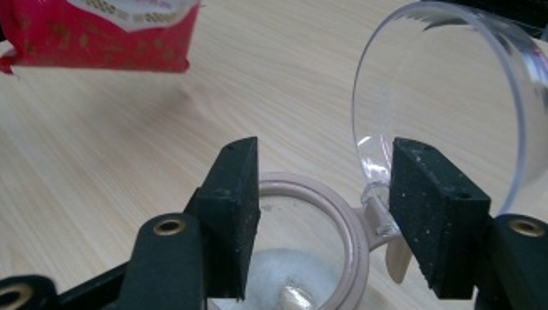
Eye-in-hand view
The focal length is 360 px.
> How far does the camera sit from the spot at (10,75)?
The depth is 16.0 in.
> Measured from the camera, is the spot at (189,2) farther than the spot at (136,112)? Answer yes or no.
no
> For the log: distance between the spot at (114,90) and the spot at (10,75)?
Estimated: 5.0 in.
> Estimate the camera's range to the spot at (114,90).
It's about 15.0 in away.
> Tell me how far it is between the spot at (520,65) and the spot at (189,2).
About 10.2 in apart.
